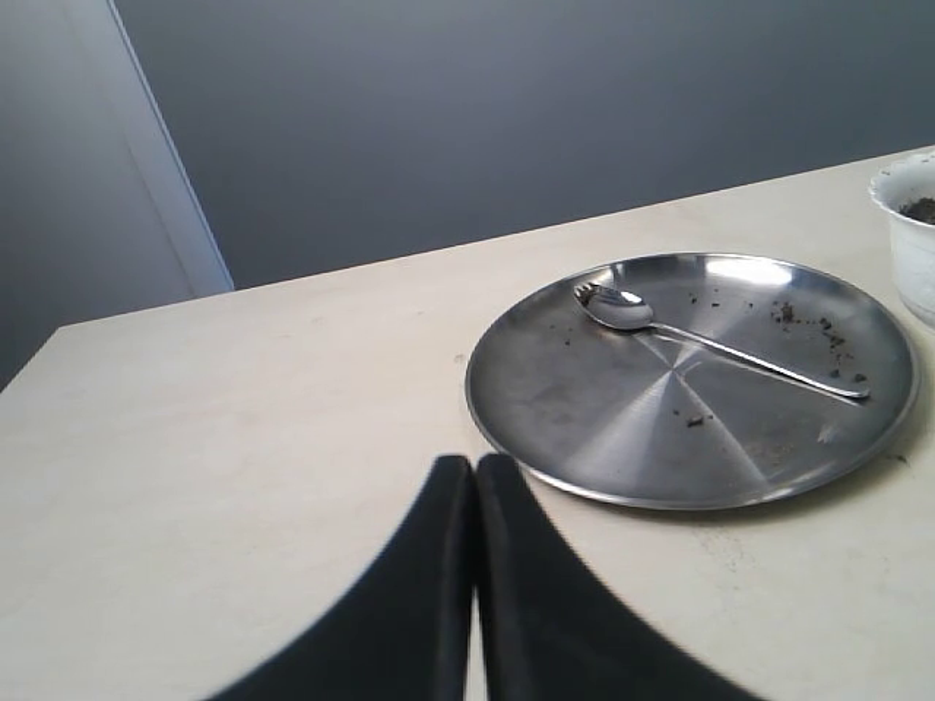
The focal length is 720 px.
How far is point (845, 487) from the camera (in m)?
0.366
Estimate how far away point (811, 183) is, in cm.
71.7
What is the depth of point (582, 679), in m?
0.060
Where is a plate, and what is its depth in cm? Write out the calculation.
Location: (614, 425)
Opposite edges: (465, 381), (916, 381)
Size in pixels = 916 - 465 = 451 px
Actual size ~ 26.3 cm
Depth = focal length * actual size / size in pixels = 720 * 26.3 / 451 = 42.0 cm
